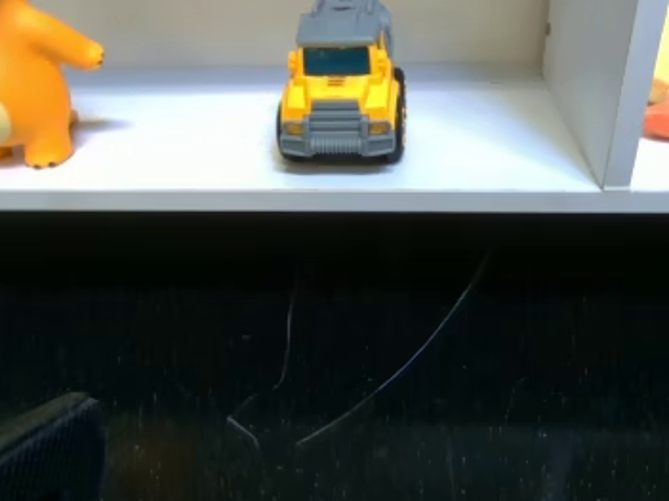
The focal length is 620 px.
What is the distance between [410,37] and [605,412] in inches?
11.17

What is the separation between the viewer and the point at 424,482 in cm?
26.6

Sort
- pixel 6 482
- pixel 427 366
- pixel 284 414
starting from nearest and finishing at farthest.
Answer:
pixel 6 482
pixel 284 414
pixel 427 366

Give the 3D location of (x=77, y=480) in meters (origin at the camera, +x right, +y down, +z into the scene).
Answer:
(-0.038, 0.034, 0.094)

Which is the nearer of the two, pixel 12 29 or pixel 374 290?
pixel 12 29

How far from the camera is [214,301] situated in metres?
0.387

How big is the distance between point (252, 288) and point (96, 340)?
96 mm

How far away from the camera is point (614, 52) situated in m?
0.265

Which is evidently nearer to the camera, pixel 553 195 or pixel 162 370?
pixel 553 195

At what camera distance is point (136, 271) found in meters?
0.420

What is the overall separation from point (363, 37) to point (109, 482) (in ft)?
0.761

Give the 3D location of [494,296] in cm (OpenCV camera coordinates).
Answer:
(9.8, 2.8, 37.2)

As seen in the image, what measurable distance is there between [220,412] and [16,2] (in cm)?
22.3

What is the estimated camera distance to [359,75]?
29.6cm

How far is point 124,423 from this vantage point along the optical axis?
30.8 centimetres

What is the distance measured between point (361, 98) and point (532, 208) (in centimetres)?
9.7

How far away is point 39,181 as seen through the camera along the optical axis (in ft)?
1.071

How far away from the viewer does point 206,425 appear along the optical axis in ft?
0.993

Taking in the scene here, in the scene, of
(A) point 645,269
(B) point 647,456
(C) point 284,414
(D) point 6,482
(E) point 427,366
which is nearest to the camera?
(D) point 6,482

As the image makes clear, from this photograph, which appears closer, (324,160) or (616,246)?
(324,160)

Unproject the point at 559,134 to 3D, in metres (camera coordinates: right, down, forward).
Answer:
(0.125, -0.065, 0.337)

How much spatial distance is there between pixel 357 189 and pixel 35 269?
25.4 cm

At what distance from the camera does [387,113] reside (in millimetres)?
293
